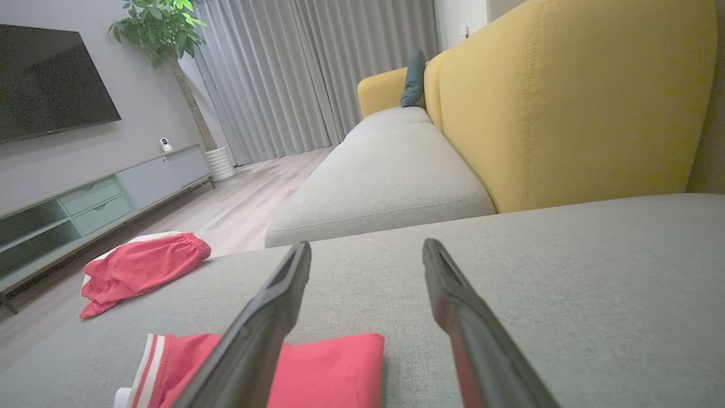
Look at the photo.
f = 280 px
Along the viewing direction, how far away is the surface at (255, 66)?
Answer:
3.50 metres
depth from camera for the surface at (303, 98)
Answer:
3.62 metres
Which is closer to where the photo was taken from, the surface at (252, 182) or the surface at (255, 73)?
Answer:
the surface at (252, 182)
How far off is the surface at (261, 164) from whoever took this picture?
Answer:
3.82 metres
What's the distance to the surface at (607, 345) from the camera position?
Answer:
0.20 metres
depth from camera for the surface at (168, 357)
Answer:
0.24 metres
